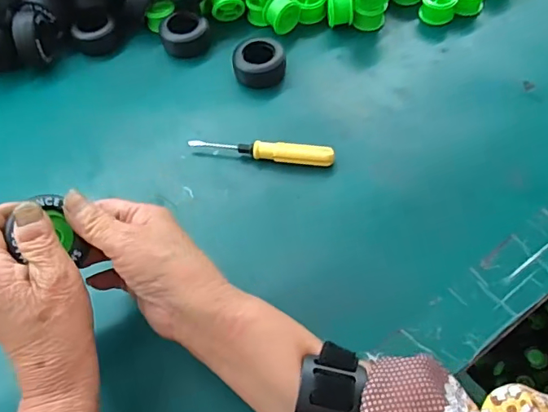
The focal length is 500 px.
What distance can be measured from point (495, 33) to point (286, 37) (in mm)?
209

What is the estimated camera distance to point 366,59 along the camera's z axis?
504mm

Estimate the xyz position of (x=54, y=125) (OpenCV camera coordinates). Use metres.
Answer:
(-0.211, -0.076, 0.478)

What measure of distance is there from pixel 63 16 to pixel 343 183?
333mm

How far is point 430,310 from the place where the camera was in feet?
1.160

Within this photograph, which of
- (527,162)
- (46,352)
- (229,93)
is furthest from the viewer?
(229,93)

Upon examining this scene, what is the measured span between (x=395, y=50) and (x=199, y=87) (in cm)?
19.7

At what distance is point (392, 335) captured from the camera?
349mm

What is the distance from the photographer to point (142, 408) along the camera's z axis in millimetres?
338

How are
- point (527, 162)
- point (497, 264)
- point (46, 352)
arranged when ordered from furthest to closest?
point (527, 162) → point (497, 264) → point (46, 352)

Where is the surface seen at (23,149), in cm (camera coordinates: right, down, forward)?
(-23.4, -5.2, 46.4)

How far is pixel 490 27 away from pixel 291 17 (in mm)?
202

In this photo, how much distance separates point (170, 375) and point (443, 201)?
9.84 inches

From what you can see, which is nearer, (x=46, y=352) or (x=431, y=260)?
(x=46, y=352)

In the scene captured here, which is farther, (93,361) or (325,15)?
(325,15)

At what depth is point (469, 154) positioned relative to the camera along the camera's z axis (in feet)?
1.394

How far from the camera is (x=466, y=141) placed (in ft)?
1.421

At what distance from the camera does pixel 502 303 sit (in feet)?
1.162

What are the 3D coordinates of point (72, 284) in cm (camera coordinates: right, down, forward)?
(-11.5, 4.5, 27.8)

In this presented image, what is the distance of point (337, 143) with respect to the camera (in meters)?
0.442

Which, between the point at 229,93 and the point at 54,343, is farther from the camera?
the point at 229,93

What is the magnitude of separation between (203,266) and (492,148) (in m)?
0.280

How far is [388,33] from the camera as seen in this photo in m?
0.522
